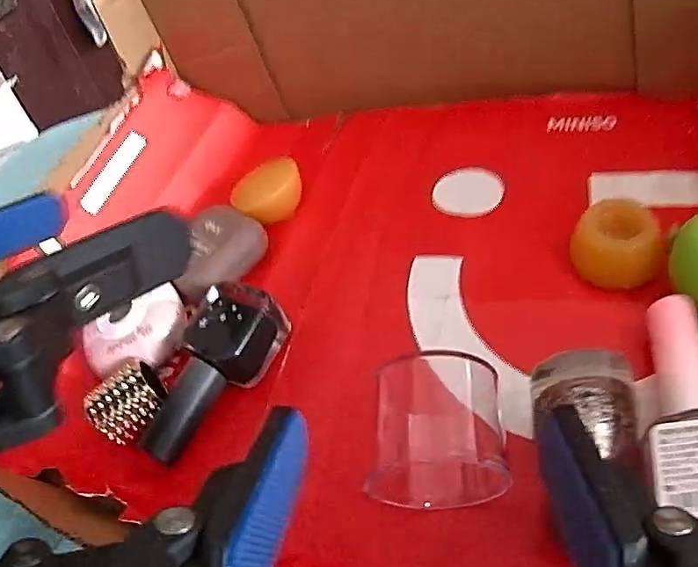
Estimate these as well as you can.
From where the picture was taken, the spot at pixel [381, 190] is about 26 cm away.
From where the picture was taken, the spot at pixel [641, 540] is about 7 cm away.
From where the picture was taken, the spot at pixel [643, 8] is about 21 cm away.
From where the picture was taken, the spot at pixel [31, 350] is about 8 cm away.
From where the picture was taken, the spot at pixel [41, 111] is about 83 cm away.
